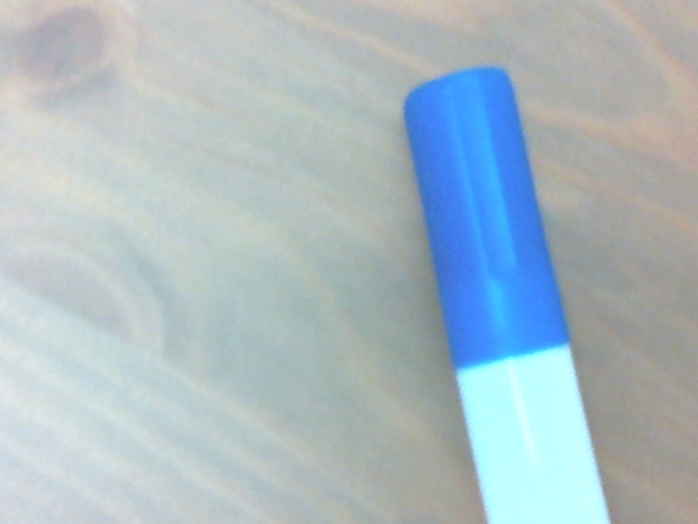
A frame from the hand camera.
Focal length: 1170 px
(1) Estimate depth: the point at (407,29). In centimetres, please.
Solution: 17.3
(2) What is the depth value of the point at (229,387) (centimetres)?
Solution: 16.4
(3) What distance separates the point at (553,227) from the point at (265,260) (centimetres)?
Solution: 4.2
(4) Estimate, in the real 3D scene, the distance from the point at (269,329) to the point at (163,499). In centimetres, please.
Solution: 2.8
(5) Estimate depth: the point at (269,329). In centimetres, please.
Solution: 16.6
